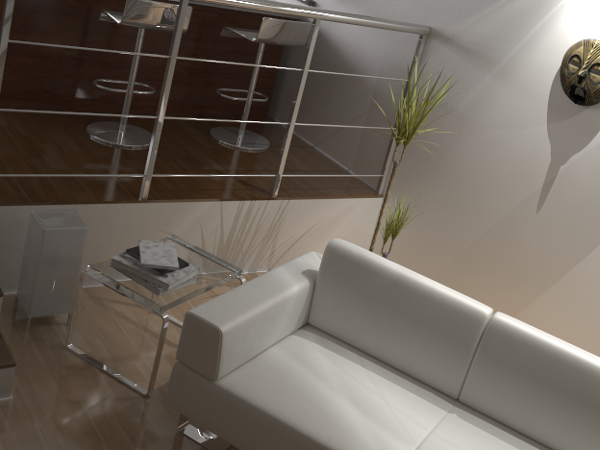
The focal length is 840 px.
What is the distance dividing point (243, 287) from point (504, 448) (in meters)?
1.11

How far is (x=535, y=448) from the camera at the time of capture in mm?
3085

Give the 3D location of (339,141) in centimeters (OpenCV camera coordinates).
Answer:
(26, -53, 537)

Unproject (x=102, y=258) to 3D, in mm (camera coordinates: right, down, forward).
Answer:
(-945, 151, 4185)

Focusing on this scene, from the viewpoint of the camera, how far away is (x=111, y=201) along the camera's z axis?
4067 mm

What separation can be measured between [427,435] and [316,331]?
69 cm

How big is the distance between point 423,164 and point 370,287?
5.03 feet

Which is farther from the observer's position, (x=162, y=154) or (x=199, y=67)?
(x=199, y=67)

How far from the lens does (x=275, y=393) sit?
3048 mm

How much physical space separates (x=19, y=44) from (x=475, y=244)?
9.06 feet

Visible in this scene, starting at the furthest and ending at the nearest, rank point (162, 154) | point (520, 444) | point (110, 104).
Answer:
point (110, 104) → point (162, 154) → point (520, 444)

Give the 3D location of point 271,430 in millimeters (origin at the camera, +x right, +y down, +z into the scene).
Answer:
(-91, 684, 2960)

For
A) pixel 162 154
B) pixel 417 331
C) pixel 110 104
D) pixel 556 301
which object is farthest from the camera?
pixel 110 104

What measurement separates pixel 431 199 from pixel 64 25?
2325mm

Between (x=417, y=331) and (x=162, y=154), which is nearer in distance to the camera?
(x=417, y=331)

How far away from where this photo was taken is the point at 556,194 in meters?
4.01

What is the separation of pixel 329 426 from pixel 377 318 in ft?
1.87

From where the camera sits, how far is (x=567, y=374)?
120 inches

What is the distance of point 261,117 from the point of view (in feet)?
19.3

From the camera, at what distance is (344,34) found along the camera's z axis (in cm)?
529

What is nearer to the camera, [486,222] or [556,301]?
[556,301]

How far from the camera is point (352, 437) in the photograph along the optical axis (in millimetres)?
2915

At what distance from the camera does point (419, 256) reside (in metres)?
4.81
